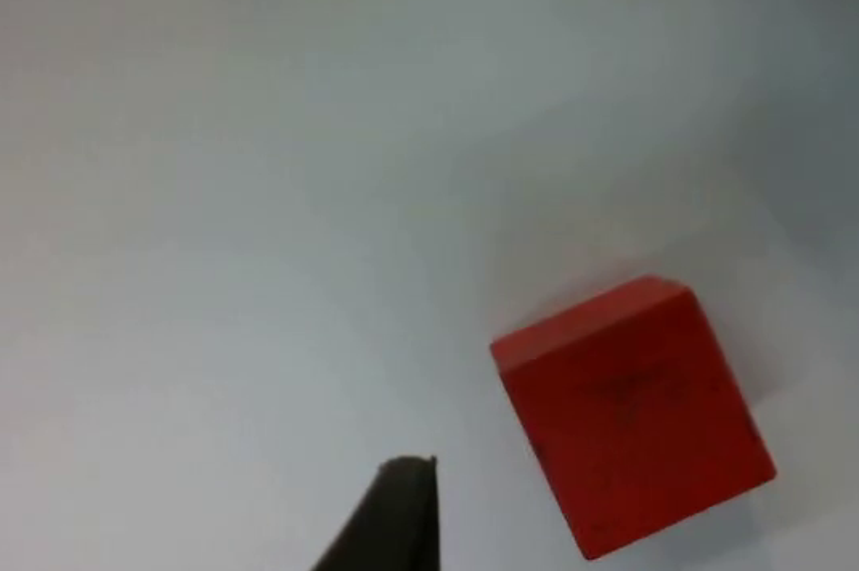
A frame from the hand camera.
Input: 10 centimeters of clearance, enough for the red wooden cube?
Output: Yes
Input: Tell me the distance from the viewpoint to the red wooden cube.
Output: 22.0 centimeters
